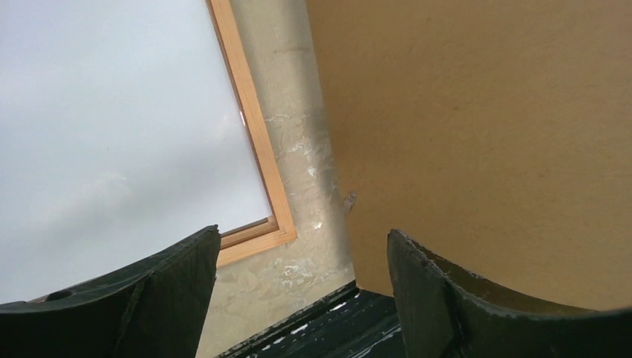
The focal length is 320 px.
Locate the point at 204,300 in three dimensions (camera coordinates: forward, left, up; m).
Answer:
(0.124, 0.045, -0.046)

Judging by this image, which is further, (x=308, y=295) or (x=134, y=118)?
(x=308, y=295)

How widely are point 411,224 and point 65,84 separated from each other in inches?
11.25

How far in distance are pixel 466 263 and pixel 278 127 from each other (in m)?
0.191

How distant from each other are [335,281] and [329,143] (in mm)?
141

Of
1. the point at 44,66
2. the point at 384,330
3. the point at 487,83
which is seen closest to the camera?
the point at 487,83

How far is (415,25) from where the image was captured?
0.656ft

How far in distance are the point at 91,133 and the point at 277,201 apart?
157 millimetres

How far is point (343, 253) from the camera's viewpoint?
0.329 meters

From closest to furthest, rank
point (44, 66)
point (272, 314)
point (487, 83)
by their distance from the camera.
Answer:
point (487, 83)
point (44, 66)
point (272, 314)

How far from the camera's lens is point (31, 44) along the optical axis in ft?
0.766

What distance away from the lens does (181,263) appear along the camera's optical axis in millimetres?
102

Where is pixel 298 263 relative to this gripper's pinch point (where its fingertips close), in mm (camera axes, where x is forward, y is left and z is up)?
(166, 14, -56)

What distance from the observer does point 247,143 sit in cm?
28.8

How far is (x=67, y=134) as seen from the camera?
245 mm

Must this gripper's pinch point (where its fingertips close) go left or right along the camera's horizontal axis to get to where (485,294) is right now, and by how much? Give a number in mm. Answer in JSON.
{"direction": "right", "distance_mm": 47}

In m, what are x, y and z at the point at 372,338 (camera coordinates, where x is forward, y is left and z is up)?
(0.350, -0.056, -0.172)

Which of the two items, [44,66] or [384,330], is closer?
[44,66]

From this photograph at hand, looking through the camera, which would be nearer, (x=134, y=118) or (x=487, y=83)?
(x=487, y=83)

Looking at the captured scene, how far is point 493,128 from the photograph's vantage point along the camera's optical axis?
18.6 cm

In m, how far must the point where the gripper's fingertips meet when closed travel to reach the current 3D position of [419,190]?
0.117

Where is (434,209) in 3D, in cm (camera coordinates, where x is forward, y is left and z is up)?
(22.8, -8.1, -2.0)

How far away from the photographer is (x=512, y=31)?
0.543 ft

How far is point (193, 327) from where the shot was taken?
0.113 m

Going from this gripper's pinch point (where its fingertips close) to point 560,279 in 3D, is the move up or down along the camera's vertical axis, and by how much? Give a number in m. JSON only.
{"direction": "down", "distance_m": 0.032}

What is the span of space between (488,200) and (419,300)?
126 mm

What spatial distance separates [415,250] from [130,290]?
8.6 centimetres
